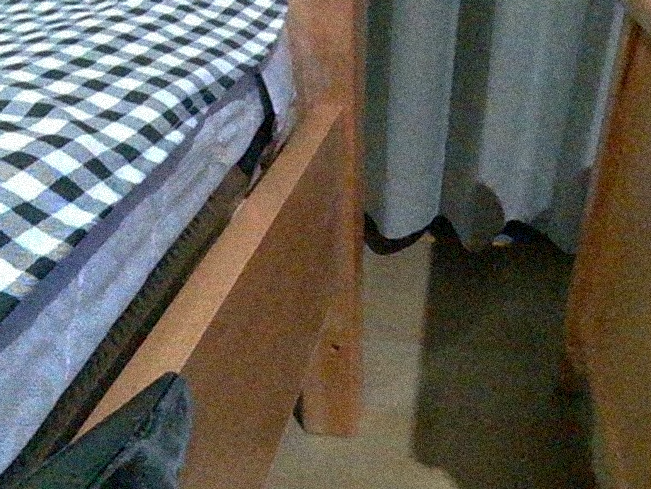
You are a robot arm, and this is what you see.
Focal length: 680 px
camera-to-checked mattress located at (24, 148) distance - 252 millimetres
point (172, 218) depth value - 318 millimetres
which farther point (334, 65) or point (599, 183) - Point (599, 183)
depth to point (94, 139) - 276 millimetres
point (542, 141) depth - 1013 millimetres
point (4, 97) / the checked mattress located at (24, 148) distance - 53 millimetres
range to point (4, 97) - 291 millimetres
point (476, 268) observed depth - 1071 millimetres
